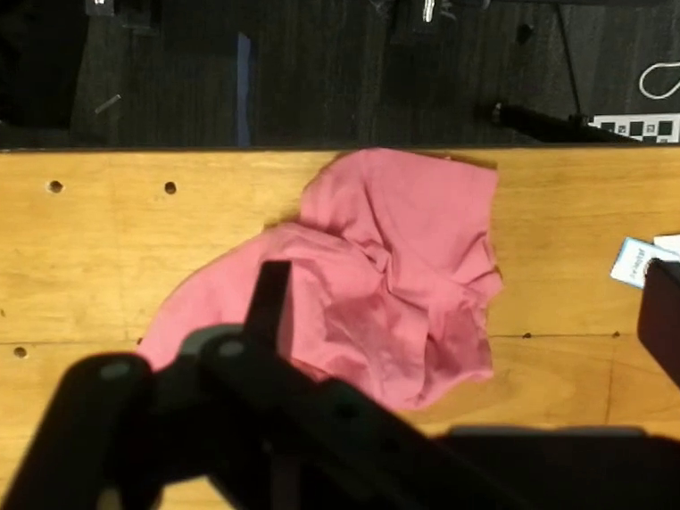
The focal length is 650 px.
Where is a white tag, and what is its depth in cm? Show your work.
Pixel: (634, 252)
Endpoints: (638, 287), (653, 245)
Size in pixels = √((653 − 638)² + (287 − 245)²) = 45 px
Real size ≈ 3.4 cm
Distance = focal length × real size ÷ size in pixels = 650 × 3.4 ÷ 45 = 49.1 cm
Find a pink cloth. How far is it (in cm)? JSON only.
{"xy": [385, 245], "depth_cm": 45.8}
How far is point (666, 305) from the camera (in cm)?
14.8
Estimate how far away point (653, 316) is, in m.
0.15
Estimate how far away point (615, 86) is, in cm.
138.0
